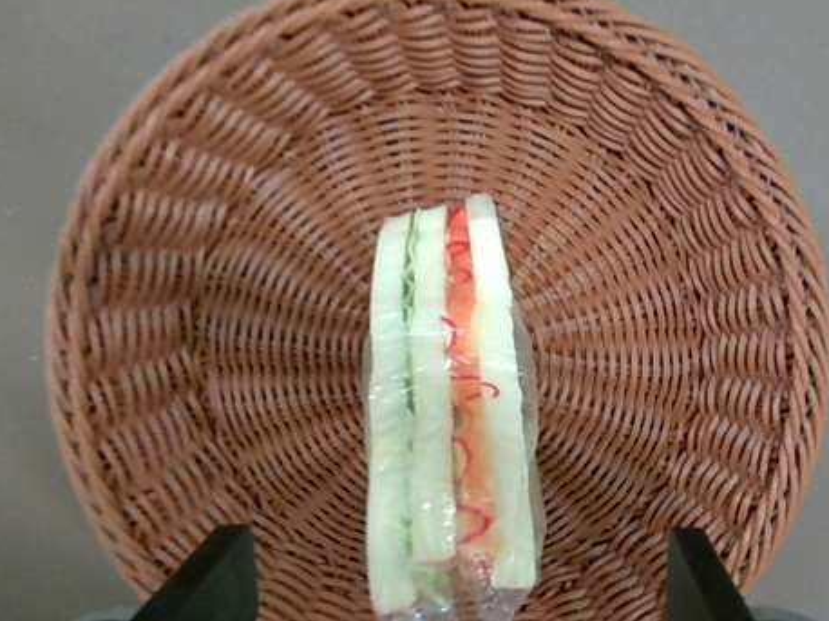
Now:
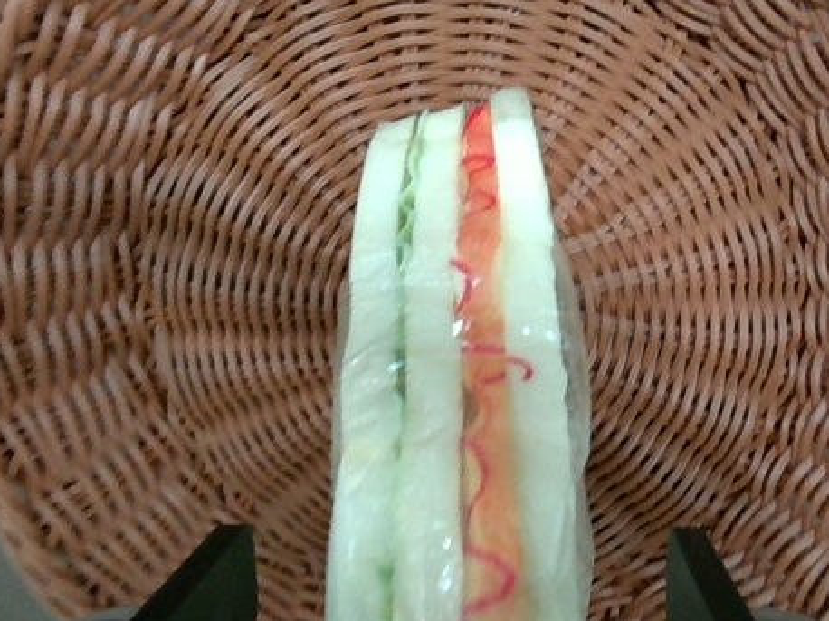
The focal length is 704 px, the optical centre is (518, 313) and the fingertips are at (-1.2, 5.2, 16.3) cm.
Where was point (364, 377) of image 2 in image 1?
[385, 397]
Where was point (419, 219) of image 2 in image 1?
[417, 289]
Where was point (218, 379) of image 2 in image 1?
[258, 409]
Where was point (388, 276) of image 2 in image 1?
[398, 329]
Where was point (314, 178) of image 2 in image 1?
[335, 256]
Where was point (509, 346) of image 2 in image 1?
[483, 375]
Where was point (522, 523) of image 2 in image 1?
[494, 487]
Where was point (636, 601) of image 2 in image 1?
[584, 576]
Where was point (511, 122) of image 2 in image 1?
[481, 219]
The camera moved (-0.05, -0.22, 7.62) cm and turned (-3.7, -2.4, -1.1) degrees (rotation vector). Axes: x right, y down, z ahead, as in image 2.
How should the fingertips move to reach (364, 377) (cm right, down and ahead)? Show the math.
In image 1: (385, 397)
Lens distortion: small
Corrected for the turn = (385, 397) rotated by (3.7, 2.4, 1.1) degrees = (415, 349)
Disparity in x = 415 - 364 = 51 px
Pixels from centre = 415 - 518 = -103 px
Depth = (focal length · move right - pixels from centre · move ahead) / disparity = (704 · (-0.05) - (-103) · 7.62) / 51 = (-35.2 - (-784.86)) / 51 = 749.66 / 51 = 14.7 cm
Right of the camera = (x - centre x) · depth / focal length = (364 - 518) · 14.7 / 704 = -3.2 cm
Down from the camera = (y - centre y) · depth / focal length = (377 - 313) · 14.7 / 704 = 1.3 cm
Offset = (right, down, depth) - fingertips = (-3.2, 1.3, 14.7) - (-1.2, 5.2, 16.3) = (-2.0, -3.9, -1.6) cm
Between the fingers? no
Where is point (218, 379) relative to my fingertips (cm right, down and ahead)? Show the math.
In image 1: (258, 409)
Lens distortion: small
Corrected for the turn = (258, 409) rotated by (3.7, 2.4, 1.1) degrees = (291, 357)
Disparity in x = 291 - 218 = 73 px
Pixels from centre = 291 - 518 = -227 px
Depth = (focal length · move right - pixels from centre · move ahead) / disparity = (704 · (-0.05) - (-227) · 7.62) / 73 = (-35.2 - (-1729.74)) / 73 = 1694.54 / 73 = 23.2 cm
Right of the camera = (x - centre x) · depth / focal length = (218 - 518) · 23.2 / 704 = -9.9 cm
Down from the camera = (y - centre y) · depth / focal length = (379 - 313) · 23.2 / 704 = 2.2 cm
Offset = (right, down, depth) - fingertips = (-9.9, 2.2, 23.2) - (-1.2, 5.2, 16.3) = (-8.7, -3.0, 6.9) cm
Between the fingers? no
